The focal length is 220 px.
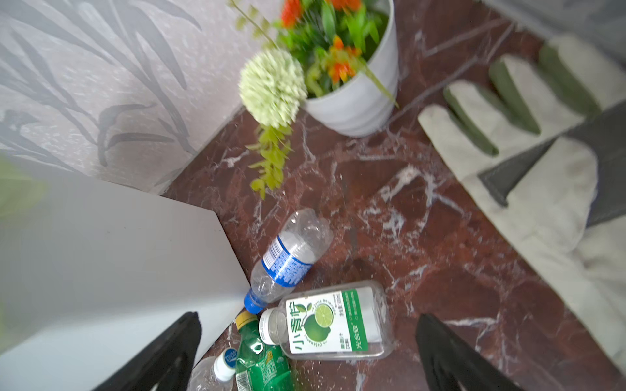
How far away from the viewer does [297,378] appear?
0.928 ft

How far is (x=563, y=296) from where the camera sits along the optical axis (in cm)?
17.5

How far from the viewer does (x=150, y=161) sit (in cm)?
56.3

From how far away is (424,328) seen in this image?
0.088 metres

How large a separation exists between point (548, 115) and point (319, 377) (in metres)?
0.348

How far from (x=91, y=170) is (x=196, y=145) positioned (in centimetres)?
24.5

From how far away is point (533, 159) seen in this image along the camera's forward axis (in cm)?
19.9

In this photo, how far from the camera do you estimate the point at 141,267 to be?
9.65 inches

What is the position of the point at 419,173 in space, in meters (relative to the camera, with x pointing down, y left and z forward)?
(-0.026, -0.135, 0.258)

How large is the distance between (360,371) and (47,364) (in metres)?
0.285

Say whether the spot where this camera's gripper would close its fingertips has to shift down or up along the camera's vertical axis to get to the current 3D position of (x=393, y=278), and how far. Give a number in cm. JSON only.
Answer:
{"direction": "down", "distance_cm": 3.6}

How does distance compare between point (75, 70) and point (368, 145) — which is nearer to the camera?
point (368, 145)

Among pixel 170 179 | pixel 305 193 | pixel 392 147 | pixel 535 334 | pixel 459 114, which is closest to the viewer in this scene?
pixel 535 334

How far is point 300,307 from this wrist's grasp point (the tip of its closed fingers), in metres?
0.177

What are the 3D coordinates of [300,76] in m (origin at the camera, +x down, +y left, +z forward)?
(-0.101, 0.004, 0.198)

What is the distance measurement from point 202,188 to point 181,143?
144 millimetres

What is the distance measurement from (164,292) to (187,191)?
1.081 feet

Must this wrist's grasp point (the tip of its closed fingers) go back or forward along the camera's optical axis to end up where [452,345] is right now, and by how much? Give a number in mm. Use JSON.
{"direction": "back", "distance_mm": 22}

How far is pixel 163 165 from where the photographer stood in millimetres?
585

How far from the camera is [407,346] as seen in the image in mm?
227

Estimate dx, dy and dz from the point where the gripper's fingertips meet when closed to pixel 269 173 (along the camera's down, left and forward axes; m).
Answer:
(-0.075, 0.038, 0.150)

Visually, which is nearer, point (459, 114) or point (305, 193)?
point (459, 114)

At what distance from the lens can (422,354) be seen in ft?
0.295

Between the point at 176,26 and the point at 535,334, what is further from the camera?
the point at 176,26

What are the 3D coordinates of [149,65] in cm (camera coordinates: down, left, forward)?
(-22.8, 28.7, 40.8)

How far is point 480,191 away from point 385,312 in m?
0.147

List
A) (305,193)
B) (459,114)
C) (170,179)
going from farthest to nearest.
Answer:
1. (170,179)
2. (305,193)
3. (459,114)
